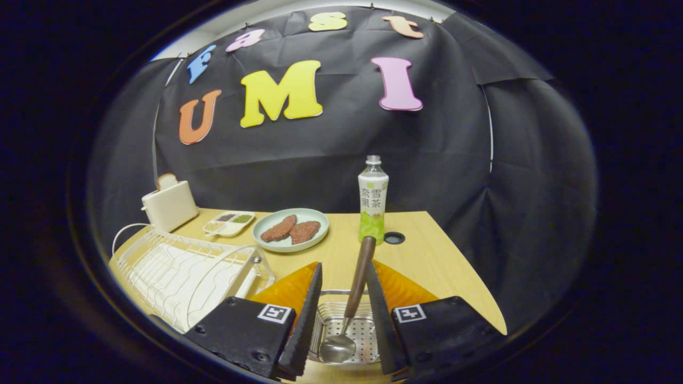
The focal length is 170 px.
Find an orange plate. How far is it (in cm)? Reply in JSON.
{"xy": [285, 290], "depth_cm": 9.2}
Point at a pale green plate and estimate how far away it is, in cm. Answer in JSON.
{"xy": [286, 246], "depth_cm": 32.0}
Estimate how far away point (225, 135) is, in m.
0.528
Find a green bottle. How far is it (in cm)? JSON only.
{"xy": [372, 205], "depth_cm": 31.8}
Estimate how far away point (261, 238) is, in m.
0.363
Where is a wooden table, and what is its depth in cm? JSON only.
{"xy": [427, 250], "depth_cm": 33.6}
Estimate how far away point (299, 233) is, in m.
0.381
